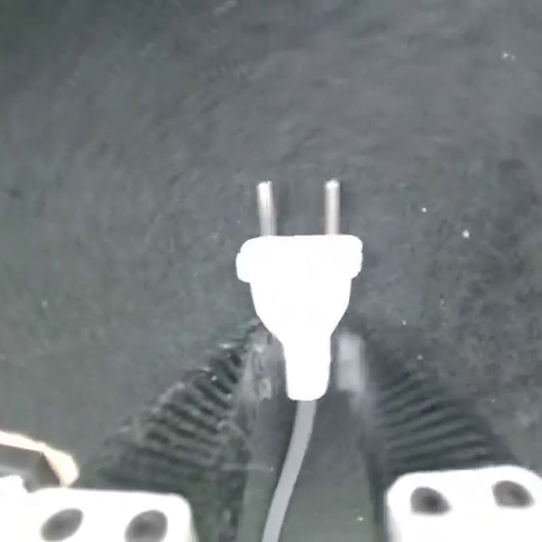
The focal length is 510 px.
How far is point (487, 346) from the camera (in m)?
0.128
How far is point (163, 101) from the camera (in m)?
0.101
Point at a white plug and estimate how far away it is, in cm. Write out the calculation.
Location: (299, 276)
Edges: (236, 268), (348, 299)
Span in pixels = √((348 - 236)² + (299 - 268)²) = 116 px
Physical span ≈ 2.6 cm
Depth = focal length · physical span / span in pixels = 510 · 2.6 / 116 = 11.4 cm
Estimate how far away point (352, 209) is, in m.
0.112
